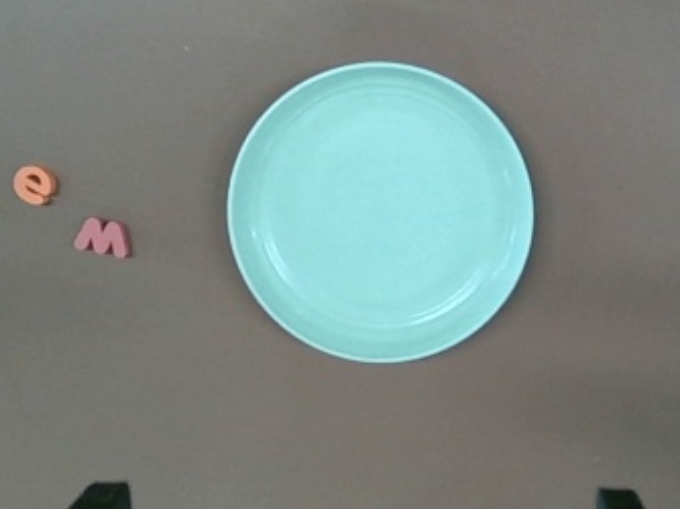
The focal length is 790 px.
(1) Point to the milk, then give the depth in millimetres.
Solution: The camera can't see the milk from here.
(2) Can you tell if the green plate seen at (379, 212) is more than 200 mm away from the camera? True or false?
Solution: true
